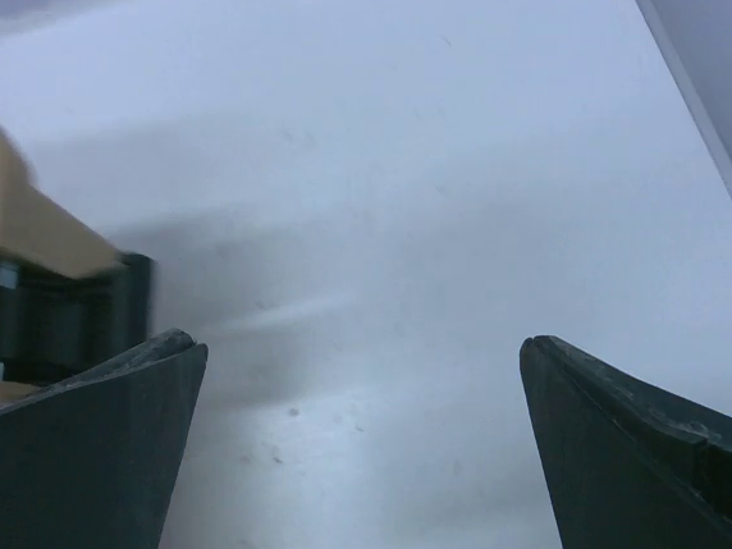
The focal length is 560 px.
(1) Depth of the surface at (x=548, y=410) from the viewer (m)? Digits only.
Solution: 0.129
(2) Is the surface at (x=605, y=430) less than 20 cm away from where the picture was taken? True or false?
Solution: True.
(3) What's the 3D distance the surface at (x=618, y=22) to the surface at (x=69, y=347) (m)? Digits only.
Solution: 0.419
